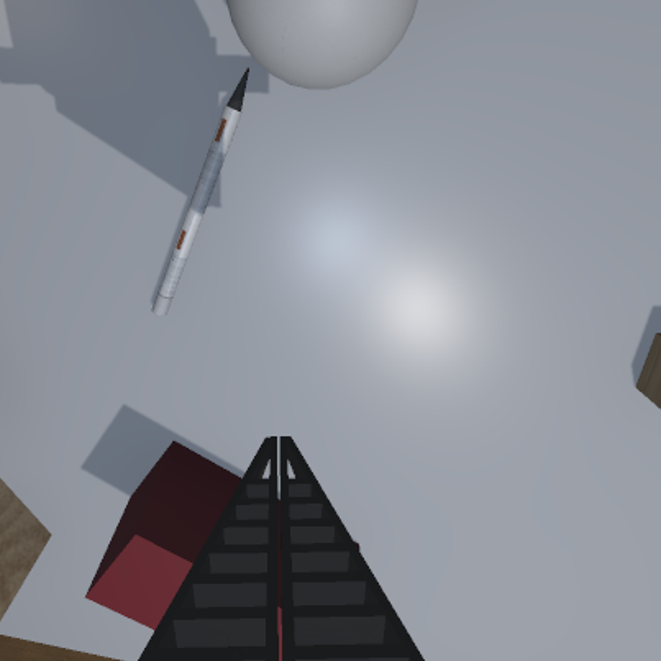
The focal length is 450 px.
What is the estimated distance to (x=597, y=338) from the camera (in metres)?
0.256

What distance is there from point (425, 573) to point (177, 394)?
21.3 cm

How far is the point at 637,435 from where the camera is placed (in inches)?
11.29

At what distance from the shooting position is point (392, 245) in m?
0.226

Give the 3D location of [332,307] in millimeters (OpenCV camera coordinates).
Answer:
(0, -13, 240)

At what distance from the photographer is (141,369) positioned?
0.831ft

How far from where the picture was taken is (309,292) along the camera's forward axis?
236 millimetres

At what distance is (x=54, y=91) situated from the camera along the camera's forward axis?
184 millimetres

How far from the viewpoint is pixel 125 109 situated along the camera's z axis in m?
0.189

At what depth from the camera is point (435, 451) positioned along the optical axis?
0.288 m

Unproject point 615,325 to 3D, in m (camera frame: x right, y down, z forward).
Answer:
(0.146, -0.004, 0.253)
